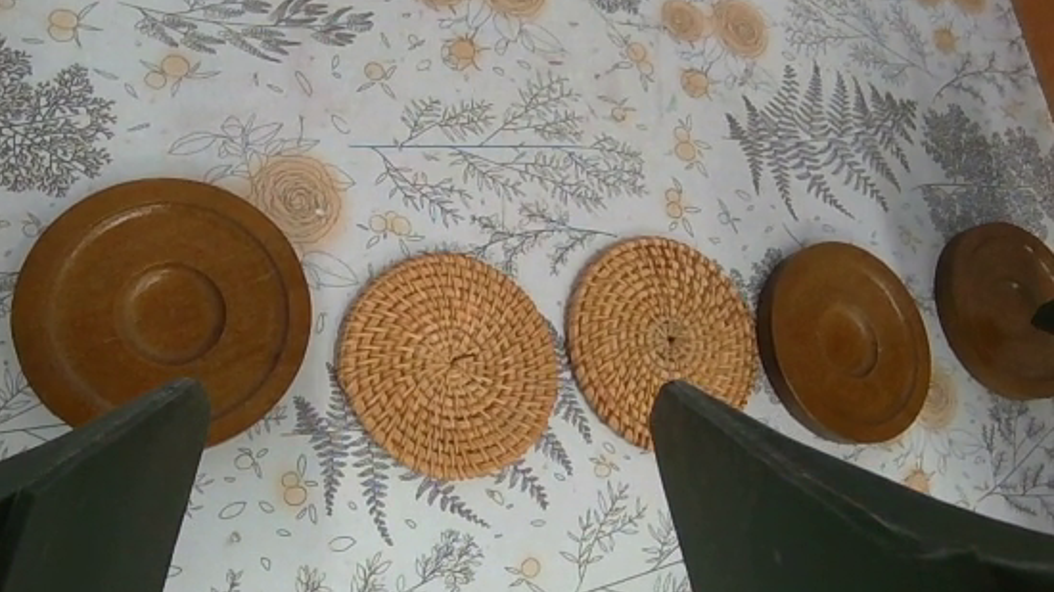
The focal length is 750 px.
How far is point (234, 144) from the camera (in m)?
0.32
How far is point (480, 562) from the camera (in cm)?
31.4
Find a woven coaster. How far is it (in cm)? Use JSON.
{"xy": [447, 355], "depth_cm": 32.5}
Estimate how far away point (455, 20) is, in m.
0.37
